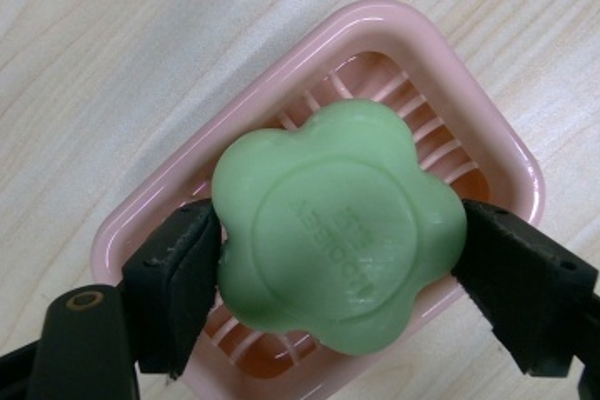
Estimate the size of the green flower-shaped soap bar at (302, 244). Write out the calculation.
Real size: about 5.6 cm
Edges: (219, 274), (453, 191)
Apparent size = sqrt((453 - 219)^2 + (274 - 191)^2) = 248 px
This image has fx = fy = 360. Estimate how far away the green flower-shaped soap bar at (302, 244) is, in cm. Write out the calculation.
Distance from the camera = focal length * real size / apparent size = 360 * 5.6 / 248 = 8.1 cm
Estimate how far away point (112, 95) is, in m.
0.13
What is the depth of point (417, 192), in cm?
7.7
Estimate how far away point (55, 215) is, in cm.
13.6
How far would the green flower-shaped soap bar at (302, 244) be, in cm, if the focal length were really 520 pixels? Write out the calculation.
Distance from the camera = focal length * real size / apparent size = 520 * 5.6 / 248 = 11.7 cm
